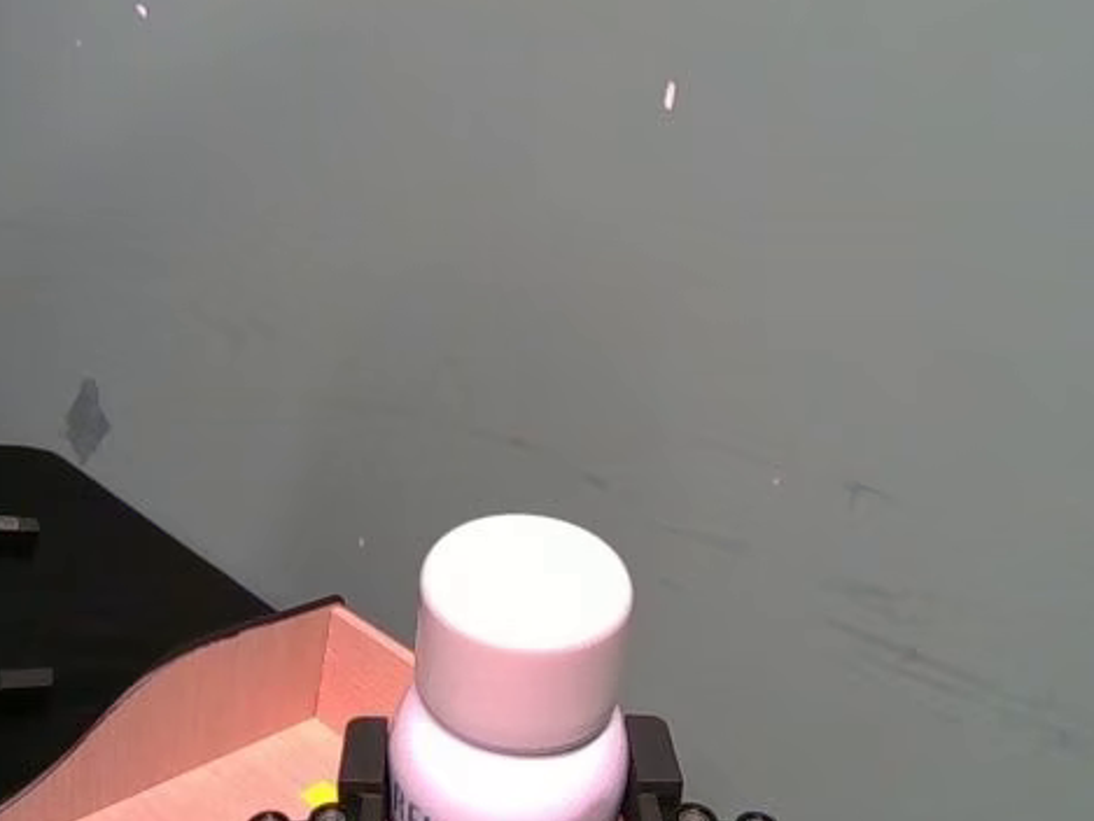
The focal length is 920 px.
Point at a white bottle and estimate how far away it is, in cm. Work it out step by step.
Position in the image: (507, 728)
Opposite edges: (393, 730), (626, 740)
Size in pixels = sqrt((626 - 393)^2 + (740 - 730)^2) = 233 px
True size: about 3.7 cm
Depth = focal length * true size / size in pixels = 920 * 3.7 / 233 = 14.6 cm
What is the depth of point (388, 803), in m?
0.148
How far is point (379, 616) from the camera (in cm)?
58.2
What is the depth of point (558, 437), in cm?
47.4
